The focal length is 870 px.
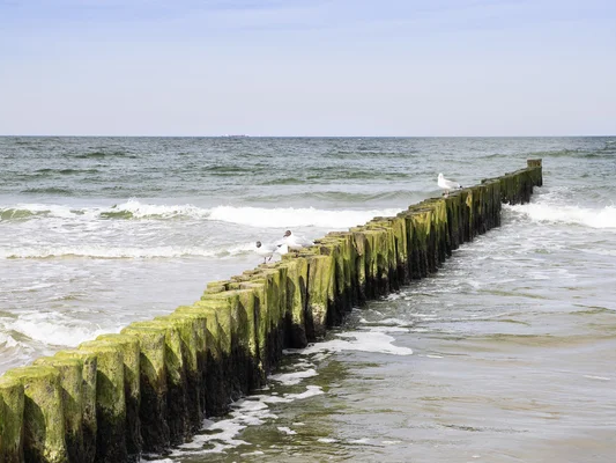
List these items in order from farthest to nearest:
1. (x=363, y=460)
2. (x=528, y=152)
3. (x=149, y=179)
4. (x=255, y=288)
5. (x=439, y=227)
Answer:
(x=528, y=152) → (x=149, y=179) → (x=439, y=227) → (x=255, y=288) → (x=363, y=460)

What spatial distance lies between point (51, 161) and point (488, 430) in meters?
45.1

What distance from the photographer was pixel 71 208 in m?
24.2

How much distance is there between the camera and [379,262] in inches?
390

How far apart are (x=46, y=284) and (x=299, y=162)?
35264 mm

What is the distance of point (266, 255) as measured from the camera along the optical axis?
399 inches

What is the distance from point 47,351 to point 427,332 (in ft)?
11.4

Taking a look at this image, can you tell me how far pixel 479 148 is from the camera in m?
66.9

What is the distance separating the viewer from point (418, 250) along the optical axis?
11.5m

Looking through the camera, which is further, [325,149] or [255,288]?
[325,149]

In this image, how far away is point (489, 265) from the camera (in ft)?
41.2

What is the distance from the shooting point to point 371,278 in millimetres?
9714

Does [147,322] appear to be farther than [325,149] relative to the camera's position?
No

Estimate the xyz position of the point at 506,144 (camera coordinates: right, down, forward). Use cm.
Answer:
(1796, -789, 7851)

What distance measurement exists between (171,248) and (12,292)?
4.84 metres

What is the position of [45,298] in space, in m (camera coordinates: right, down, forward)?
(-3.13, 0.79, 10.28)

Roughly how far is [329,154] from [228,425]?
170 feet

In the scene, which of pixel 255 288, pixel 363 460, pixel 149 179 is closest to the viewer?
pixel 363 460

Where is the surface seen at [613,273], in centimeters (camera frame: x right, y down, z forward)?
(419, 58, 1194)

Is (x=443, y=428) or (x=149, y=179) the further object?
(x=149, y=179)

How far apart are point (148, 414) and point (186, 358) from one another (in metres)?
0.44

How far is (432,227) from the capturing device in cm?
1243

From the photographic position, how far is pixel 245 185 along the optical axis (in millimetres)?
32939
